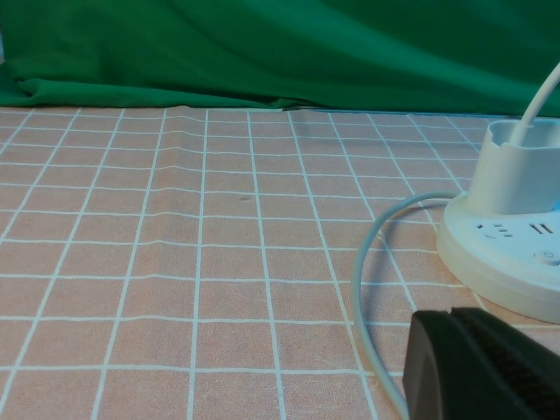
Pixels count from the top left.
Between the surface at (71,174) and the surface at (426,59), the more distant from the lens is the surface at (426,59).
The surface at (178,199) lies at roughly 17.5 inches from the camera.
The distance from the surface at (178,199) to the surface at (426,59) is 13.7 inches.
Of the surface at (209,34) and the surface at (225,309), the camera is closer to the surface at (225,309).
Looking through the camera, the surface at (520,79) is about 25.1 inches away.
The surface at (117,28) lies at roughly 23.5 inches from the camera.
